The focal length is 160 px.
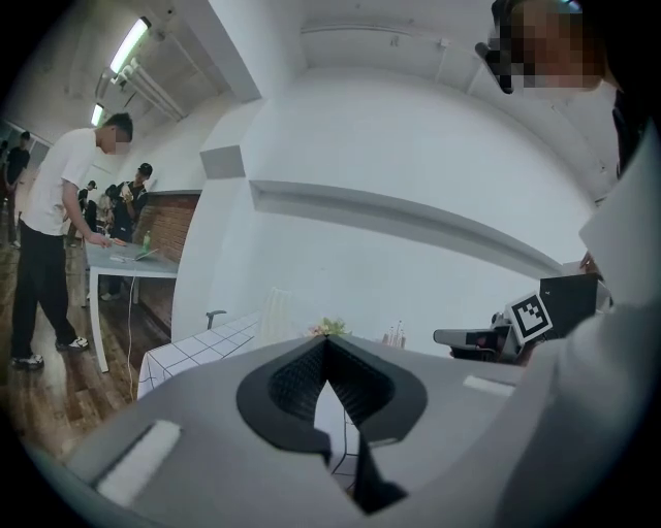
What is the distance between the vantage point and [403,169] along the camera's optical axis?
2.724 feet

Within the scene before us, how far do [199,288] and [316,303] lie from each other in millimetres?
787

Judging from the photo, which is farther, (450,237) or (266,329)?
(450,237)

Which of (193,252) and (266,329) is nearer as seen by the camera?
(266,329)

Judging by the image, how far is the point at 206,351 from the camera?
0.292 m

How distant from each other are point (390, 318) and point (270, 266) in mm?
832

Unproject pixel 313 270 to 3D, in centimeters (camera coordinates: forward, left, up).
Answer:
(96.3, 9.0, -5.9)

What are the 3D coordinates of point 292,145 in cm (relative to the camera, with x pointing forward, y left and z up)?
(96.5, 25.4, 83.9)

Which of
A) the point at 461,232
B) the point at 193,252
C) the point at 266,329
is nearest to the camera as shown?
the point at 266,329

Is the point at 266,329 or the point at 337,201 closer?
the point at 266,329

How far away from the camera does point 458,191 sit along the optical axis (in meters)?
0.766

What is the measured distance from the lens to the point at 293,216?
1.038 meters

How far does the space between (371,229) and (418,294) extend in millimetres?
497

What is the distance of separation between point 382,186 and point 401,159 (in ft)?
0.888

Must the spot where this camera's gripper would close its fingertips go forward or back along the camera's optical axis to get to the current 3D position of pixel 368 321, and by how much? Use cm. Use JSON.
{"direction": "forward", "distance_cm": 76.3}

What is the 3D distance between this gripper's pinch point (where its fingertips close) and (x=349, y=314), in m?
0.835

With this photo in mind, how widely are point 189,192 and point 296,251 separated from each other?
129.8 centimetres

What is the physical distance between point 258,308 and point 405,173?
1.280 metres

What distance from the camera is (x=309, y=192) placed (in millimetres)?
922

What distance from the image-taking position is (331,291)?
36.57 inches

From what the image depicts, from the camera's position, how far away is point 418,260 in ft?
2.898

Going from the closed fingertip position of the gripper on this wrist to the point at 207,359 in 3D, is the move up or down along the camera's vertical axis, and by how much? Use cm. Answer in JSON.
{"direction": "down", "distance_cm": 17.0}

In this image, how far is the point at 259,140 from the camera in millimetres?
848

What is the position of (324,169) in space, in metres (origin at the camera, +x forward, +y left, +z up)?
(0.892, 0.020, 0.574)

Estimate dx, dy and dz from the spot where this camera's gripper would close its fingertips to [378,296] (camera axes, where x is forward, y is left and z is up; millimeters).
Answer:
(776, -291, -156)

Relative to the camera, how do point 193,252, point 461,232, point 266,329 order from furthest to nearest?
point 193,252, point 461,232, point 266,329

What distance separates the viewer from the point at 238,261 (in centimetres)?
96.7
